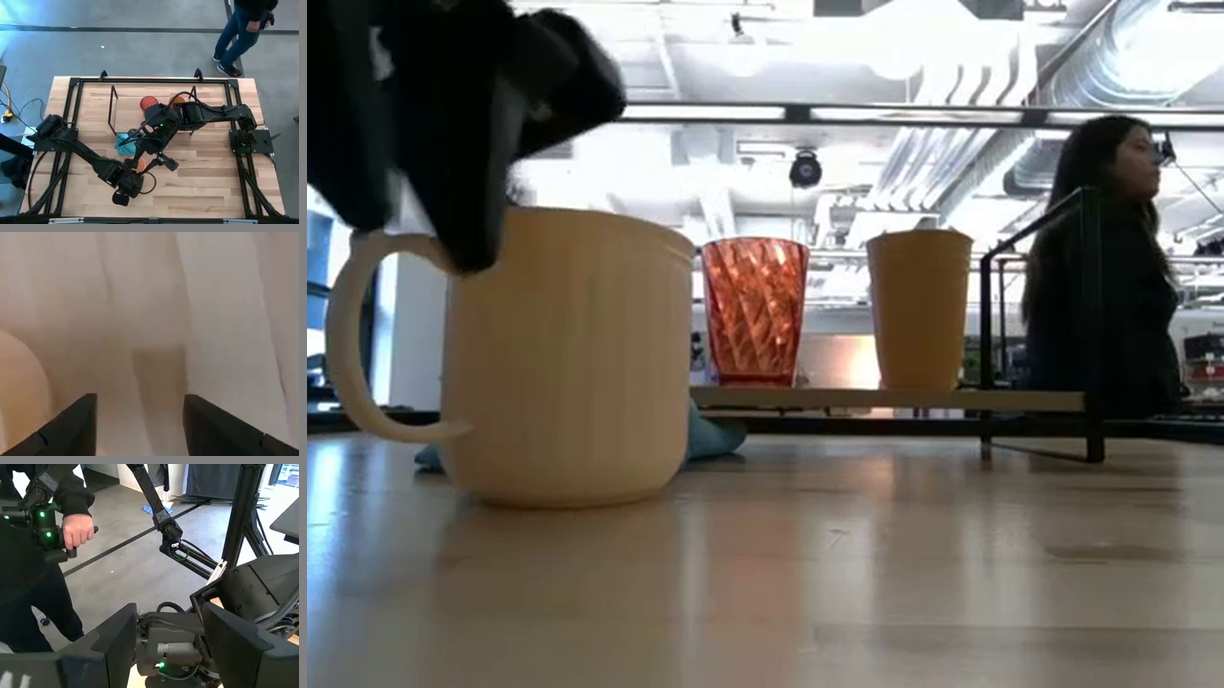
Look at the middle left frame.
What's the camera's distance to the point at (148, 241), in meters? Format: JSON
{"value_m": 0.182}
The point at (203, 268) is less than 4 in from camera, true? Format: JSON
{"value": false}
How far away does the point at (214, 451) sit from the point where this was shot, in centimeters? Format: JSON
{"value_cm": 8.2}
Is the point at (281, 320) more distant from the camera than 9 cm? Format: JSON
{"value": true}
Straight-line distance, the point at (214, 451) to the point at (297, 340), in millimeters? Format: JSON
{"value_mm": 136}
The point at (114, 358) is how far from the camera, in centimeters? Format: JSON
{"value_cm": 17.8}
